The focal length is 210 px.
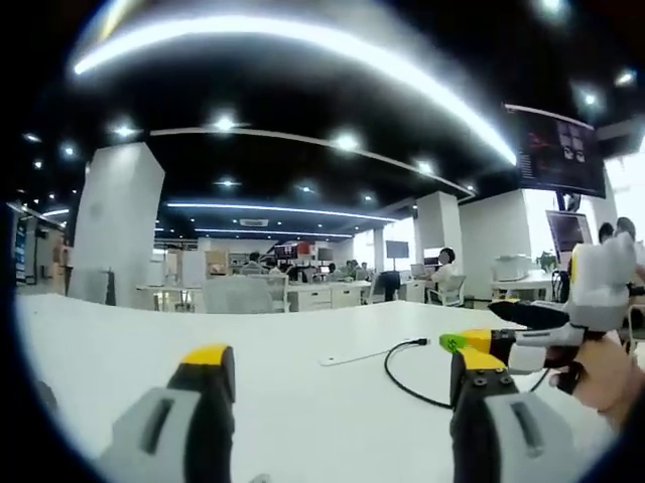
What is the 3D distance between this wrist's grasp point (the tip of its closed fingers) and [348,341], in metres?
0.517

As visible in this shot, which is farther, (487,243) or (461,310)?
(487,243)

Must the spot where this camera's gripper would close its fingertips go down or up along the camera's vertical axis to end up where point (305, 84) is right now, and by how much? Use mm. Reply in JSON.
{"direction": "up", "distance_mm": 1978}

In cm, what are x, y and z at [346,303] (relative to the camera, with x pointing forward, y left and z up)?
(268.9, -10.5, -70.2)

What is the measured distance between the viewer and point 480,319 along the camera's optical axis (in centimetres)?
65.9

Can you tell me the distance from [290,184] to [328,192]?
0.978m

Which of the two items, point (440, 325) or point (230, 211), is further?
point (230, 211)

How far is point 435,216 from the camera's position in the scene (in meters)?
4.502

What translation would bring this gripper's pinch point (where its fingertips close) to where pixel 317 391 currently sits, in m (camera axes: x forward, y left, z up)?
(0.187, 0.033, -0.200)

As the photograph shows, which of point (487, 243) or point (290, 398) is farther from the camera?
point (487, 243)

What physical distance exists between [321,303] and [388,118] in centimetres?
267.1

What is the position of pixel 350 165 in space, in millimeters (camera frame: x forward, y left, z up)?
(3937, -238, 1631)

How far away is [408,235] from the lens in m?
6.686

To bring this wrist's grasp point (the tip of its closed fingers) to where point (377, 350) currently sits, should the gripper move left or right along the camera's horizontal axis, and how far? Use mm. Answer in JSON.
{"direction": "right", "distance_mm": 105}

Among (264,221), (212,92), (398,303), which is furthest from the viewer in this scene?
(264,221)

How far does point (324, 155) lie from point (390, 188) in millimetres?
2084

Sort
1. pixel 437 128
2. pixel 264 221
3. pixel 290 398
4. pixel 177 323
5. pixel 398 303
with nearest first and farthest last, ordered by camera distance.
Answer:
pixel 290 398
pixel 177 323
pixel 398 303
pixel 437 128
pixel 264 221

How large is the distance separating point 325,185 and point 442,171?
8.664ft

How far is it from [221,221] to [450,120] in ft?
20.432

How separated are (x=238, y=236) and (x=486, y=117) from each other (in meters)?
6.387

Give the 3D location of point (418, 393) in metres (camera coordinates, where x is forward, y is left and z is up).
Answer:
(0.279, -0.136, -0.245)

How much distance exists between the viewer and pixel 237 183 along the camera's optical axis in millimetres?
4202

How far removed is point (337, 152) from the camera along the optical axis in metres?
3.522

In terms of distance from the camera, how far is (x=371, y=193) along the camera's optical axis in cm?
523.5

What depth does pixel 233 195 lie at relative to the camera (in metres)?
4.716

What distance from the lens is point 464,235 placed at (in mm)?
5331

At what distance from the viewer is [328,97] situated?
216.3 centimetres
